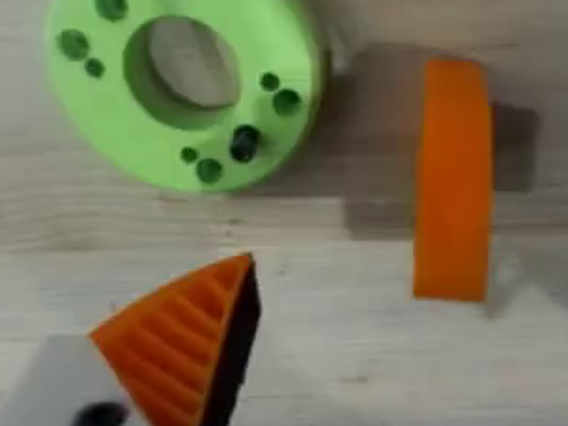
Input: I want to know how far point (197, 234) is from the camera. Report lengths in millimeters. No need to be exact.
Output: 287
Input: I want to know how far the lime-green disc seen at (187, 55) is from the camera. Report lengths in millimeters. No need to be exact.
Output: 249
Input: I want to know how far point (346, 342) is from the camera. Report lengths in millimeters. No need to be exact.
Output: 301
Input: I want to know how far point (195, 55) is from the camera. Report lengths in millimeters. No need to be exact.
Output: 248
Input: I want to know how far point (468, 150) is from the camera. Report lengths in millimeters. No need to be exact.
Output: 184
